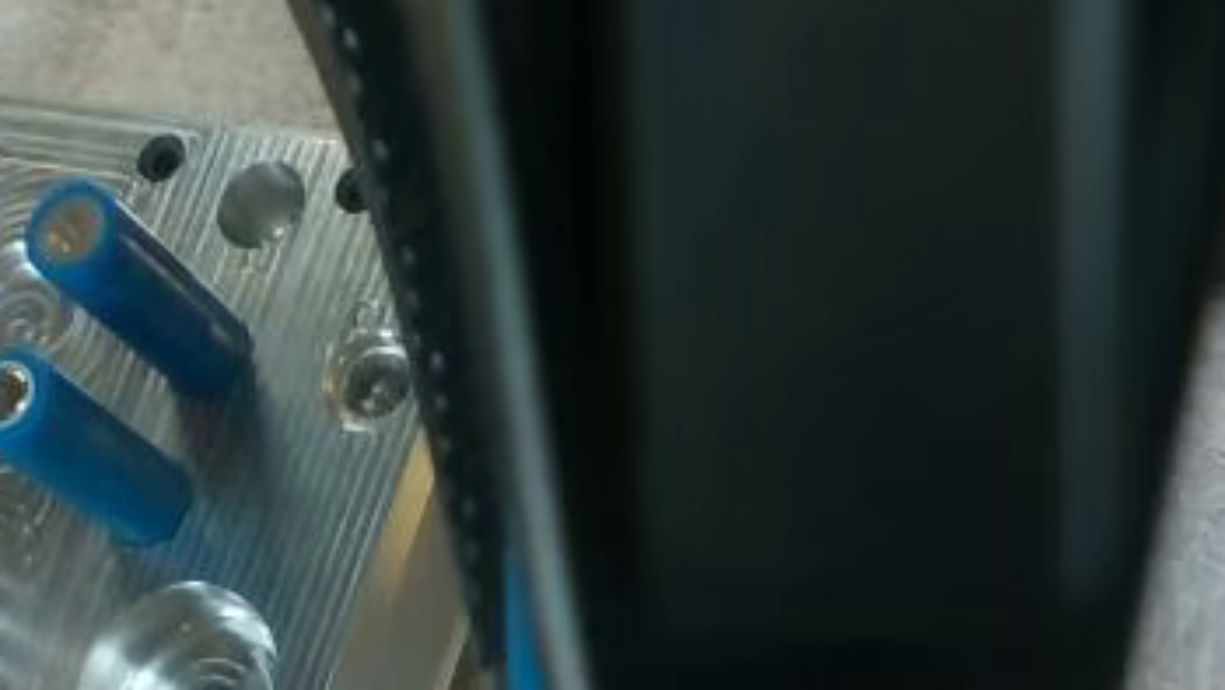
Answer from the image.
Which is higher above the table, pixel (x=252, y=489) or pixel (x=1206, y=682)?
Pixel (x=252, y=489).
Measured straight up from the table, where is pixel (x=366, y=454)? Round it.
Roughly 5 centimeters.
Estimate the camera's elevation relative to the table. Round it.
Roughly 36 centimeters.
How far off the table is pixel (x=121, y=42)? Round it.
Roughly 0 centimeters.
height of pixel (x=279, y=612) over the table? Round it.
Roughly 5 centimeters.
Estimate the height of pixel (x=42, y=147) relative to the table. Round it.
Roughly 5 centimeters.
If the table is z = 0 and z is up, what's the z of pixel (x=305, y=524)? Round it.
Roughly 5 centimeters.
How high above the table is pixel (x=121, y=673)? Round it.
Roughly 5 centimeters.
